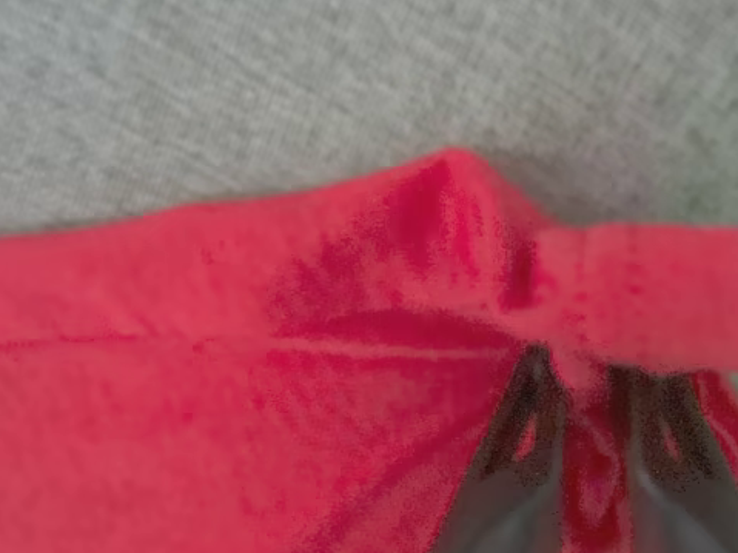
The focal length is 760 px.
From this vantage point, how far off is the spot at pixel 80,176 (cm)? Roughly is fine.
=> 12 cm from the camera.
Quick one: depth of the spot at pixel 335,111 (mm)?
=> I'd estimate 105 mm.
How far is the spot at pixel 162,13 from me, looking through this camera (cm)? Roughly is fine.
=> It's roughly 11 cm from the lens.
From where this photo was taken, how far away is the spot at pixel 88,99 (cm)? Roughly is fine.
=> Close to 12 cm.
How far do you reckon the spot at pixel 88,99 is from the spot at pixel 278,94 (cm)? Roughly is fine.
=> About 3 cm apart.
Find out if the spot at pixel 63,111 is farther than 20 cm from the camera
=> no
